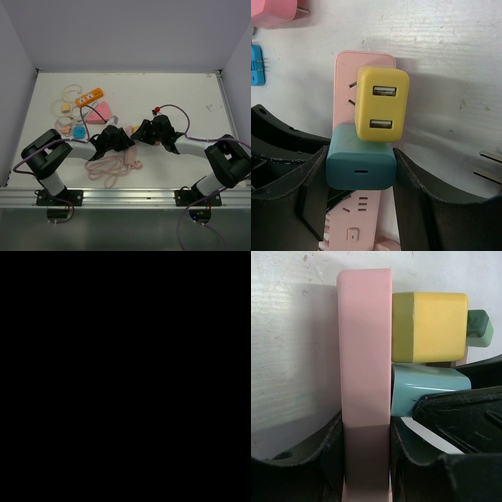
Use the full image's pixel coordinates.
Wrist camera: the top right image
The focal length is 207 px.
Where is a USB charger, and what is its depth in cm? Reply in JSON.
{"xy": [382, 104], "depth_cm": 11.2}
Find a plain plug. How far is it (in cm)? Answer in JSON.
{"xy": [361, 164], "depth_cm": 11.9}
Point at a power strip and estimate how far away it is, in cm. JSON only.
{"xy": [347, 78], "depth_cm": 14.8}
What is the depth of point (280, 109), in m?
0.318
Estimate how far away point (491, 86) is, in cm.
12.5
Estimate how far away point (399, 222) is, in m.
0.114
